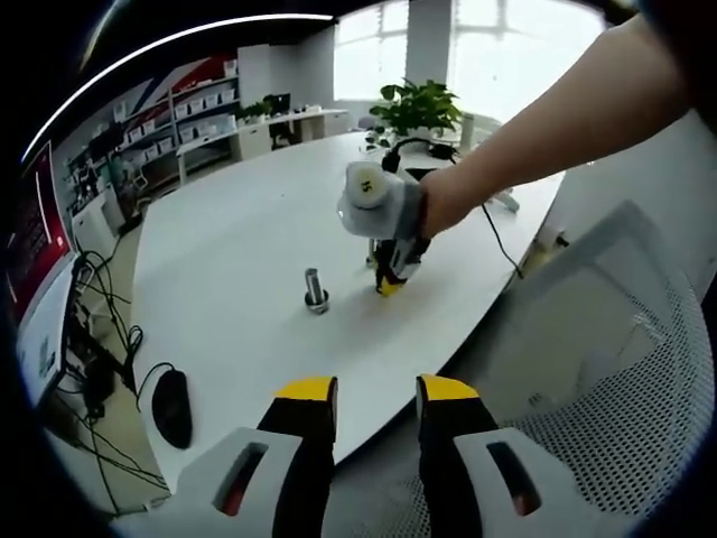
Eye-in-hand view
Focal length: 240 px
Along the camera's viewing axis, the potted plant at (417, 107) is 82.9 cm out.
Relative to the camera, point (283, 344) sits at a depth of 29.4 cm.
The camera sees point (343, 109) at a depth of 366.9 cm.
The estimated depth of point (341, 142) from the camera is 111.7 cm.
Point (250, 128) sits 230.9 cm from the camera.
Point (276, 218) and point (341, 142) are 80.9 cm apart.
